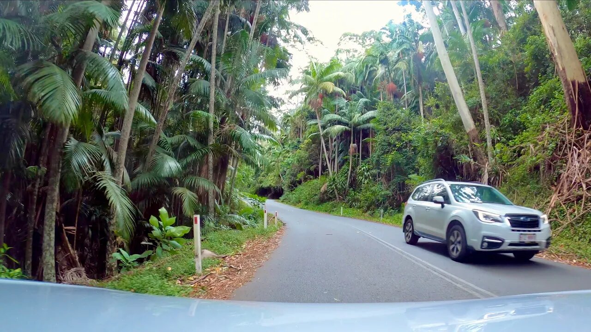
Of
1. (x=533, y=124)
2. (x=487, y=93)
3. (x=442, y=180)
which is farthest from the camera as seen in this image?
(x=487, y=93)

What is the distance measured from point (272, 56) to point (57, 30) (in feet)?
36.4

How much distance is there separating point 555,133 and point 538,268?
754 cm

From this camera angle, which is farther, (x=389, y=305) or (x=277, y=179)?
(x=277, y=179)

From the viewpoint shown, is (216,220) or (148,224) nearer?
(148,224)

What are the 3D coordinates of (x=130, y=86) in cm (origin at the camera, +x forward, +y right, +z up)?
(1345, -569, 275)

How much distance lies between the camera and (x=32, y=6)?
774cm

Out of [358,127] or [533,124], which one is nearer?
[533,124]

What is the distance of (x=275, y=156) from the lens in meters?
52.1

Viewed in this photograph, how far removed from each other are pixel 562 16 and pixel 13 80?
19.6 metres

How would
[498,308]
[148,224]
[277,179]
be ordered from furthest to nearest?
[277,179]
[148,224]
[498,308]

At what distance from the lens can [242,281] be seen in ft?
24.6

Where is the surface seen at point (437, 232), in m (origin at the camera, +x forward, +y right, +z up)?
(9.58, 3.50, -1.63)

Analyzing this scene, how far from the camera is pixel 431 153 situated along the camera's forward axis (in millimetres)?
19344

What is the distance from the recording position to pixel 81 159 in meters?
8.66

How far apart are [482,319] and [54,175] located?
8721 mm

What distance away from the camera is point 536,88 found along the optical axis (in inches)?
644

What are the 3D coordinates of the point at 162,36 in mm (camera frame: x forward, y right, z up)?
(13625, -4638, 4525)

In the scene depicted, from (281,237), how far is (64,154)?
8.14m

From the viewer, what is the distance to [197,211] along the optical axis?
15109mm

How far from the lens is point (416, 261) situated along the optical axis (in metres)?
8.88

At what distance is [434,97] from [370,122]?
641cm

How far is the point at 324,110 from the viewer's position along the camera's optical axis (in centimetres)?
3481
